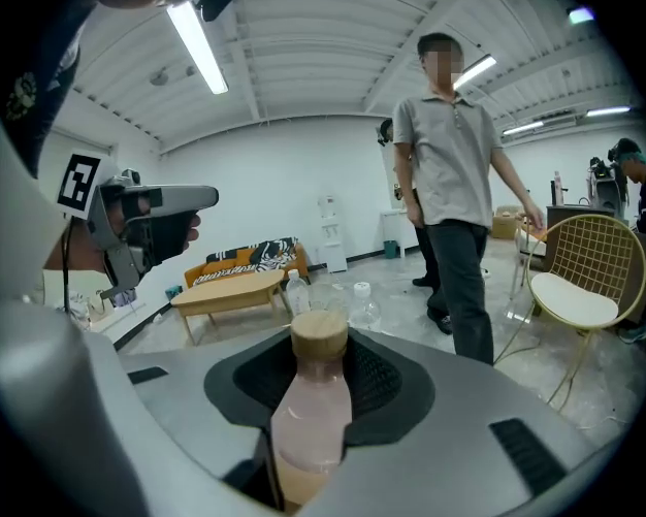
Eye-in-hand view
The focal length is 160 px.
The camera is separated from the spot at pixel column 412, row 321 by 1.09 metres.
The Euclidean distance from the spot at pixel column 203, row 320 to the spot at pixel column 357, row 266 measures 2.30 metres.
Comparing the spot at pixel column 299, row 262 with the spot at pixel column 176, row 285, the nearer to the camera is the spot at pixel column 299, row 262.
